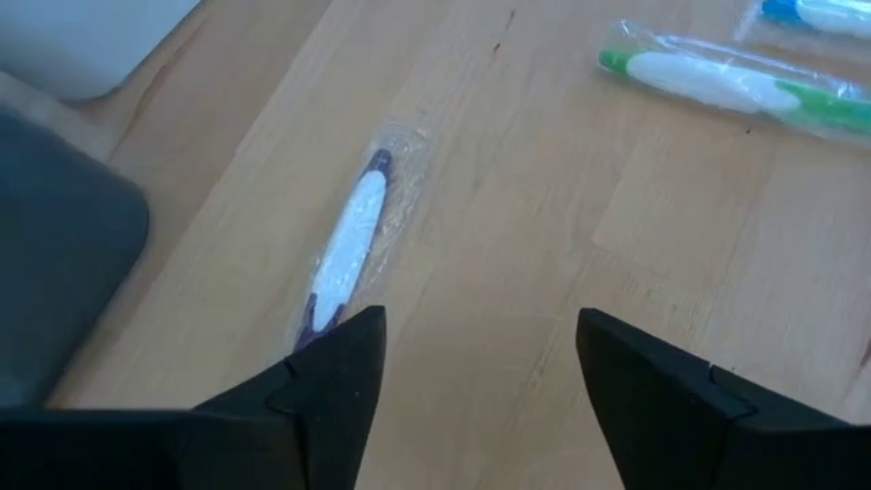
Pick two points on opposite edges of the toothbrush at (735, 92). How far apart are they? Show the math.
Physical size ≈ 1.6 cm
Opposite edges: (731, 110), (741, 67)
Apparent size = sqrt((741 - 731)^2 + (110 - 67)^2) = 44 px
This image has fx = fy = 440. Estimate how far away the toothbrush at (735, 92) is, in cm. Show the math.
Depth = focal length * physical size / apparent size = 440 * 1.6 / 44 = 16.0 cm
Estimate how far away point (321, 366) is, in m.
0.07
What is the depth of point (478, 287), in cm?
15.9
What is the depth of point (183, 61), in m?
0.19
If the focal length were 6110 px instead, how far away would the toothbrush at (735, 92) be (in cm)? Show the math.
Depth = focal length * physical size / apparent size = 6110 * 1.6 / 44 = 222.2 cm
